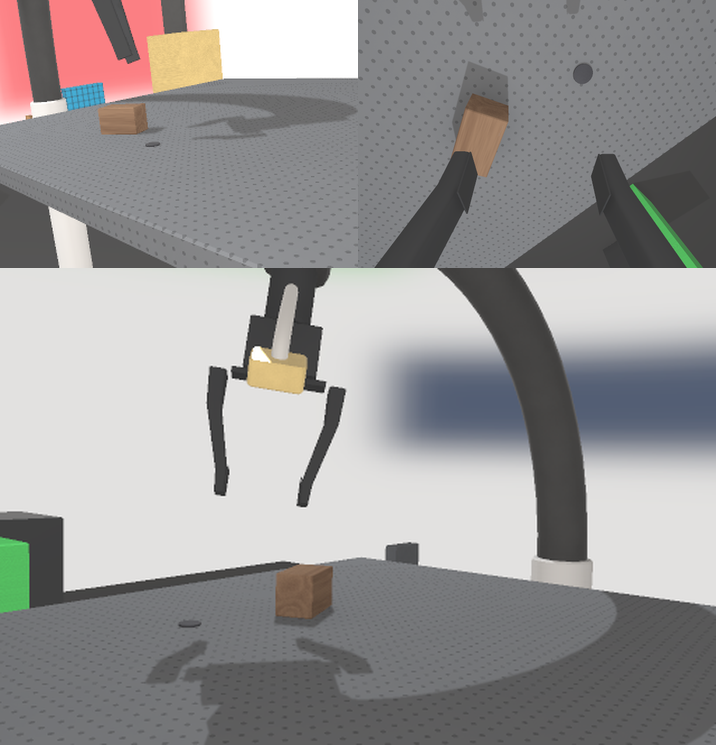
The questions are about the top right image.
Query: Report the depth value at the coin at column 583, row 73. Give it in cm. Roughly is fine.
Result: 22 centimeters
Query: Is the distance from the camera to the block at column 481, row 131 greater than the distance to the point at column 664, row 184? (yes/no)
Result: no
Query: Distance from camera to the point at column 633, row 172: does it exceed 50 centimeters? (yes/no)
Result: no
Query: Tell me how far into the scene the point at column 583, row 60 sits, measured from the camera. Give it in cm. Roughly is fine.
Result: 21 centimeters
Query: Is it the case that the point at column 506, row 156 is closer to the camera than the point at column 368, row 9? (yes/no)
Result: no
Query: How far is the point at column 614, row 18 from me, looking through this camera, in cm? Roughly is fine.
Result: 20 centimeters
Query: Estimate depth: the point at column 495, row 46. Give it in cm. Roughly is fine.
Result: 20 centimeters
